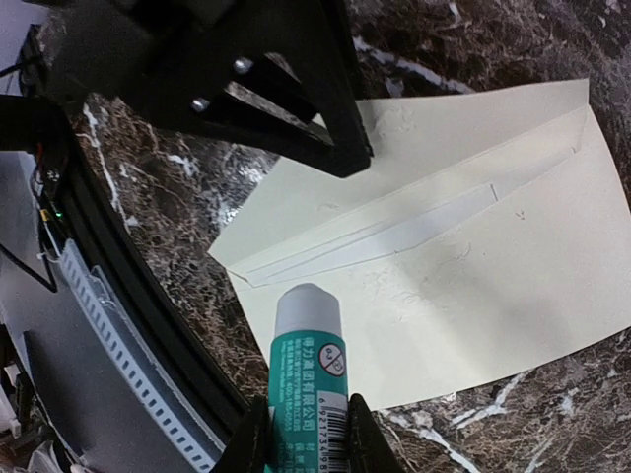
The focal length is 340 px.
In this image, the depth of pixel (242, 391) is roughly 218 millimeters.
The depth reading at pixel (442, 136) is 134 millimeters.
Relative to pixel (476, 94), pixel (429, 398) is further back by 36 millimeters.
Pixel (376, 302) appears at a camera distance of 168 millimeters.
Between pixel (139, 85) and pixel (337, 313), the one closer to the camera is pixel (139, 85).
